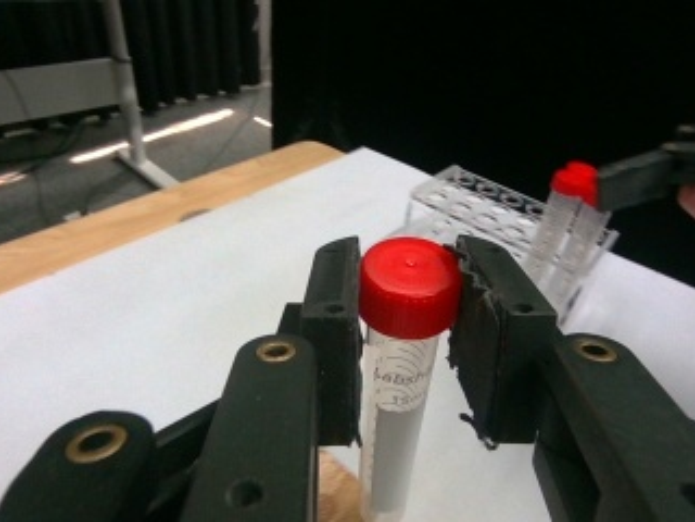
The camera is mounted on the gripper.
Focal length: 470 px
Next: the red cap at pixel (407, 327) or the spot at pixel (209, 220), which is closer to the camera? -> The red cap at pixel (407, 327), by the look of it.
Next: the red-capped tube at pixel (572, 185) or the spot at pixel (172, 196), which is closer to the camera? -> The red-capped tube at pixel (572, 185), by the look of it.
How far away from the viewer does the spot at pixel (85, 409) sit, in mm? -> Depth: 287 millimetres.
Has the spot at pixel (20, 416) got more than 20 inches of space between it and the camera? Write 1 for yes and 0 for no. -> 0
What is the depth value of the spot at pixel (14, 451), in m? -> Maybe 0.263 metres.
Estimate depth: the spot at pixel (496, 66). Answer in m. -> I'd say 1.006 metres.
